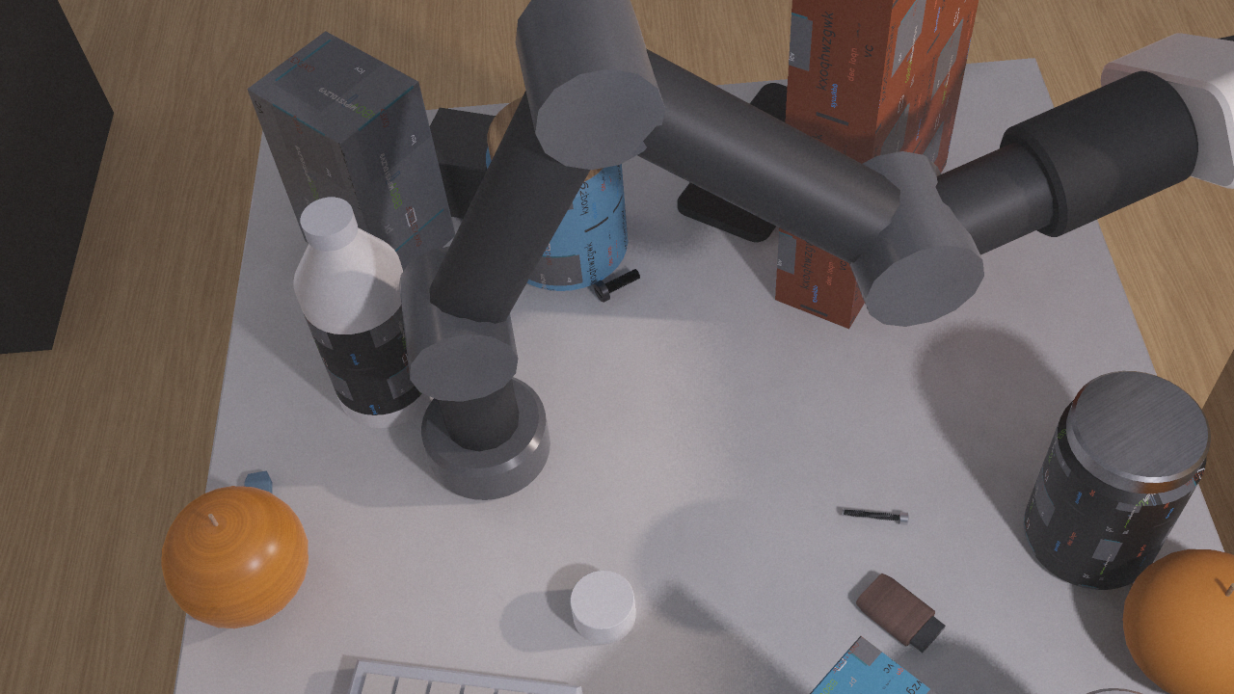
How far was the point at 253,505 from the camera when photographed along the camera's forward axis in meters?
0.733

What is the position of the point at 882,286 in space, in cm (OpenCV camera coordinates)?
(12.8, -2.9, 62.2)

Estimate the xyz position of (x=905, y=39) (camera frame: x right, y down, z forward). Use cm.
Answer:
(15.8, -16.9, 70.6)

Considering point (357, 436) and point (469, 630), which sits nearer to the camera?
point (469, 630)

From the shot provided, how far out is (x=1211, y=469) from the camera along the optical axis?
4.772 ft

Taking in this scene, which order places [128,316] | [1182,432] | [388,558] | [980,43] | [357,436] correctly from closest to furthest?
[1182,432] → [388,558] → [357,436] → [128,316] → [980,43]

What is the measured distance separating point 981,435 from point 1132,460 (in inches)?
6.31

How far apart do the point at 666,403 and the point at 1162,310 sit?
43.51 inches

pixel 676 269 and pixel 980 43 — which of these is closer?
pixel 676 269

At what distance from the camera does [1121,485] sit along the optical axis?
65.9cm

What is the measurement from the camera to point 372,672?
0.728m

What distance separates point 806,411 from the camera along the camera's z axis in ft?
2.733

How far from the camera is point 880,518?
77.8 centimetres

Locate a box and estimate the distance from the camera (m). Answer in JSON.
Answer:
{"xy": [356, 143], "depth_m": 0.807}

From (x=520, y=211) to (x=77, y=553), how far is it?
1176 millimetres

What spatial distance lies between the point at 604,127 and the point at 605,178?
25.1 cm

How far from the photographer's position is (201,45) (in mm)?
2159

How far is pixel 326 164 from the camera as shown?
0.830 metres

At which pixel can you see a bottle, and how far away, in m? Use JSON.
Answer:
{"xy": [357, 315], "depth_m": 0.753}
